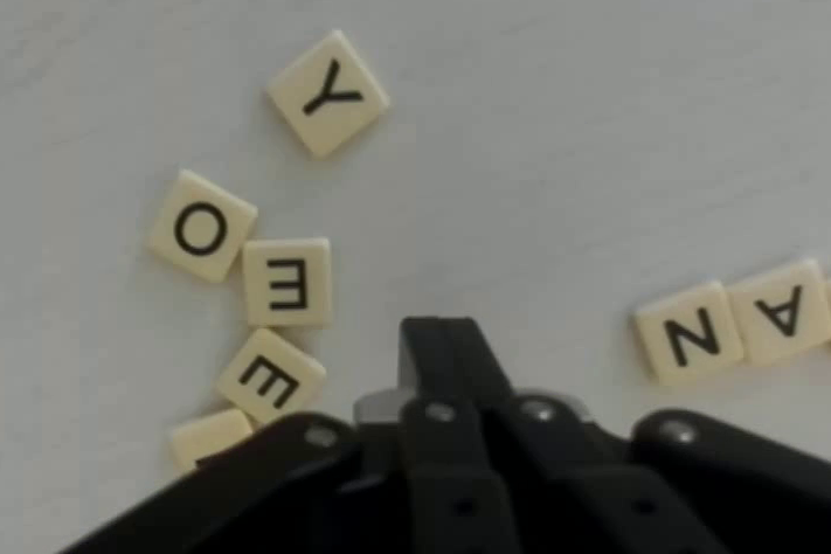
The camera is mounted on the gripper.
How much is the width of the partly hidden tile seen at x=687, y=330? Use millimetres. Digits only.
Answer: 19
